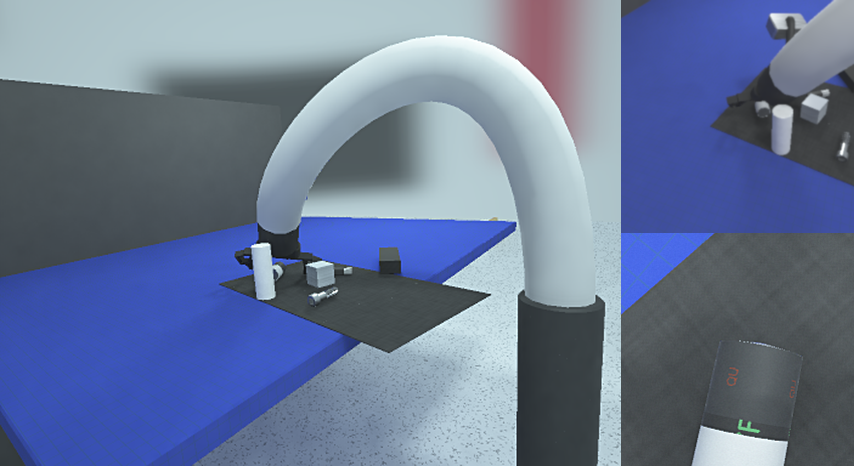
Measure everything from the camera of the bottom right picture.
distant one of the battery seen at [747, 416], the point at [657, 308] - the point at [657, 308]
the point at [806, 307] distance from viewpoint - 0.16 metres
the point at [804, 364] range from camera - 0.15 metres
est. distance the point at [804, 364] to the battery seen at [747, 416] - 0.03 metres
estimated depth of the point at [761, 281] - 0.16 metres
